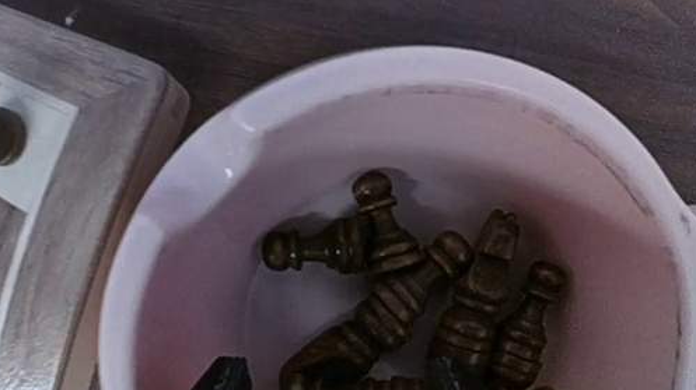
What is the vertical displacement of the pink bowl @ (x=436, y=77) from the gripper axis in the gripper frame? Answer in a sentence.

Moving 5.9 cm up aligns it.

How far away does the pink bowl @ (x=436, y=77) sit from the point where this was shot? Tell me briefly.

Depth: 9.4 cm.

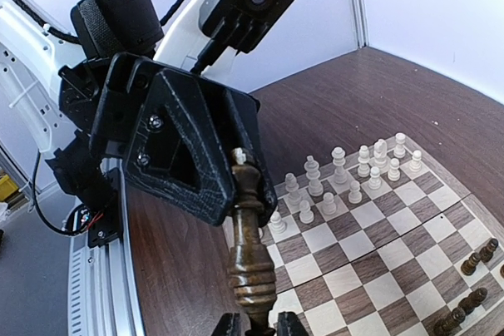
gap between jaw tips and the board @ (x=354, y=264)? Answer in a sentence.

I estimate 19.6 cm.

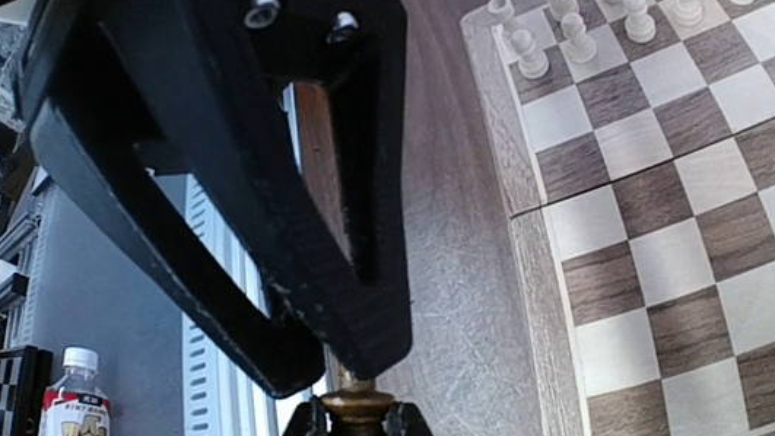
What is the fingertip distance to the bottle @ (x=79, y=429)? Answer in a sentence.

The fingertips are 34.3 cm from the bottle @ (x=79, y=429).

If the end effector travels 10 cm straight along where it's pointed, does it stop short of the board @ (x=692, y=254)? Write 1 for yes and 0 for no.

0

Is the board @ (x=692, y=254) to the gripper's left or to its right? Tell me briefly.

Looks like right.

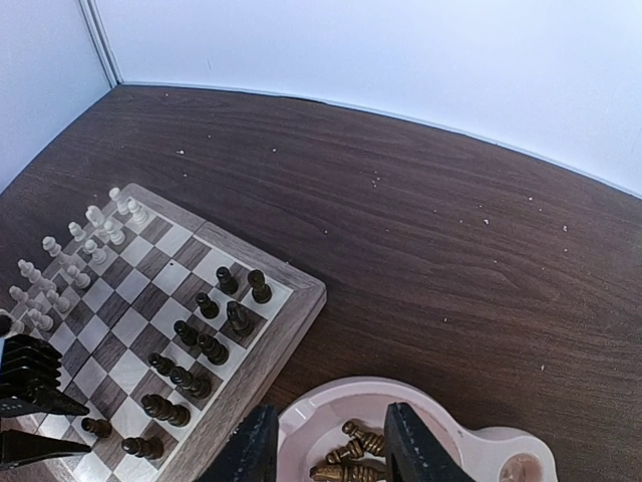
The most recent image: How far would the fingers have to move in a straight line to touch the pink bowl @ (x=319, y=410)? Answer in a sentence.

The pink bowl @ (x=319, y=410) is 12.9 cm away.

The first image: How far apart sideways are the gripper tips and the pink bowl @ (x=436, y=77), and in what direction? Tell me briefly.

Maybe 2.0 cm to the right.

